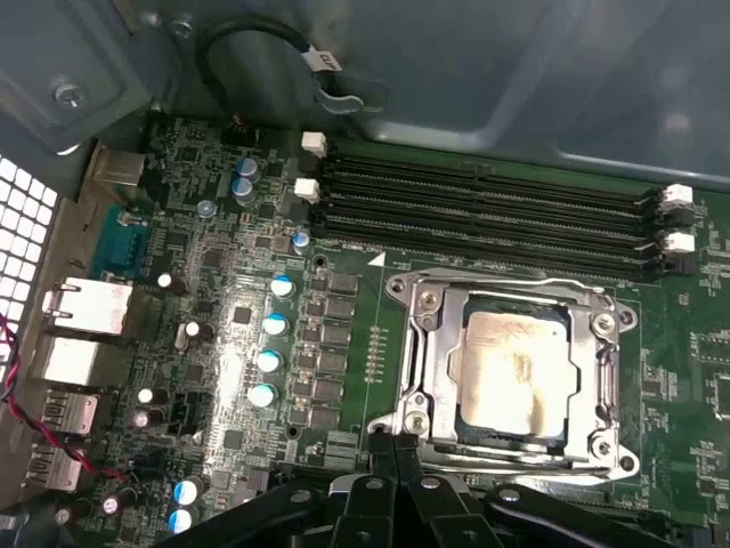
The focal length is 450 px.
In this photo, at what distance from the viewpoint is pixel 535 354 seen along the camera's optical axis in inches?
6.70

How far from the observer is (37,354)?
0.143m

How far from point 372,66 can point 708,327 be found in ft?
0.557

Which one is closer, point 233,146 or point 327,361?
point 327,361

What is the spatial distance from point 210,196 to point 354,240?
0.205 ft

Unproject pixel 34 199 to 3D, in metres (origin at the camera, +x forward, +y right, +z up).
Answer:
(0.137, -0.100, 0.024)

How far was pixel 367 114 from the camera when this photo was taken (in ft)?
0.616

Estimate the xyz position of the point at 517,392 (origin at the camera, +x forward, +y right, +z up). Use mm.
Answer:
(167, 57, -42)

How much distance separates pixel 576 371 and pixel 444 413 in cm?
5.4

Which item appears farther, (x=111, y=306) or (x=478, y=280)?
(x=478, y=280)

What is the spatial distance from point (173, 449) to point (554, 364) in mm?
145

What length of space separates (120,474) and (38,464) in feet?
0.097

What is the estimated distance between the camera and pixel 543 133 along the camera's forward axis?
178 mm

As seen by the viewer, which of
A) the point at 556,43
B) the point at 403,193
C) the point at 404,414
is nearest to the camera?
the point at 556,43

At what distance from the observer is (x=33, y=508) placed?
14.6cm

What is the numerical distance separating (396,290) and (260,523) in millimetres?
106

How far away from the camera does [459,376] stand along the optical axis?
0.169m

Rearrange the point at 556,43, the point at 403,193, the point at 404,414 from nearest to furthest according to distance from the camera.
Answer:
the point at 556,43, the point at 404,414, the point at 403,193

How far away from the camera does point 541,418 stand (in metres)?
0.165

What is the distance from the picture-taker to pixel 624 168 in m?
0.192

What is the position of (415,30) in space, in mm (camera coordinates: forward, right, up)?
(140, 17, 78)

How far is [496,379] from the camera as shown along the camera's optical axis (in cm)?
16.8

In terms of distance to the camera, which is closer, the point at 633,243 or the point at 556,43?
the point at 556,43
